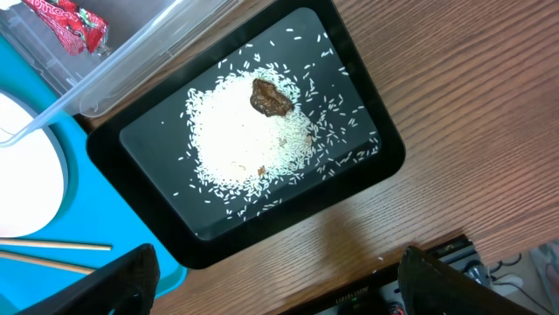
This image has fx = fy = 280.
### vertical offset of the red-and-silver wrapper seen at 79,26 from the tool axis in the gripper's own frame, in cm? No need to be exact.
Up by 7 centimetres

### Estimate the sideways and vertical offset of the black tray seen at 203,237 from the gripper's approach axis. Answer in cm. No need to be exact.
Left by 9 centimetres, then down by 17 centimetres

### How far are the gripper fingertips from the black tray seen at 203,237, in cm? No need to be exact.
28 centimetres

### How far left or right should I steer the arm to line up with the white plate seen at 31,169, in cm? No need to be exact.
Left by 29 centimetres

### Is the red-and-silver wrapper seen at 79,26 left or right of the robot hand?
Left

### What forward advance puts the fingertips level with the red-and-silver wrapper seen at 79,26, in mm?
179 millimetres

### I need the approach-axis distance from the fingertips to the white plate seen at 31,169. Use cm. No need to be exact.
22 centimetres

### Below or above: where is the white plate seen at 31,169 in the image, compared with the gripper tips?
Above

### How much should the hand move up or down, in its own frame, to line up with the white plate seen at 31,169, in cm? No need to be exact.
Down by 8 centimetres

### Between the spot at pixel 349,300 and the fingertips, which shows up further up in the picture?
The fingertips

